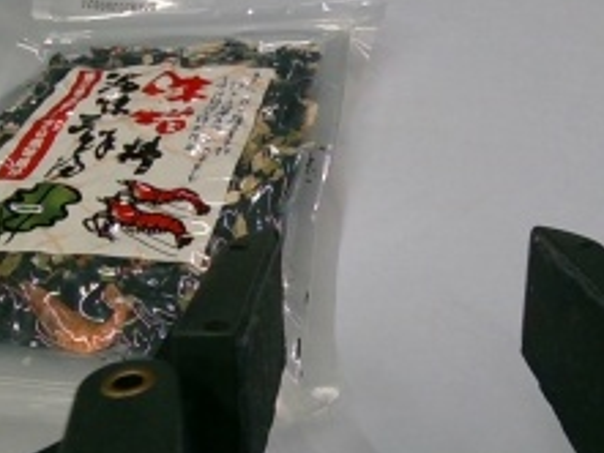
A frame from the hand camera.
Operator: Could you work out the distance between the surface at x=578, y=285 and the surface at x=564, y=443, in centimetres? No need to be exact. Just the number.
Robot: 9
Operator: what is distance of the surface at x=444, y=121 to the camera
Report lengths in centimetres. No need to be exact. Just the number.
Robot: 26
Operator: What's the 3D distance the surface at x=236, y=364 to the surface at x=444, y=121, in centimetres? No need to be exact. Just the number.
Robot: 21
Operator: Depth estimate for the surface at x=239, y=410, please. Report lengths in centimetres. No need to be exact. Just the number.
Robot: 7
Operator: Which is nearest the camera out of the surface at x=236, y=364 and the surface at x=302, y=85?
Robot: surface at x=236, y=364
Operator: For this image, is the camera closer to the surface at x=578, y=285 or not, when compared with the surface at x=441, y=200? True or false?
Robot: true
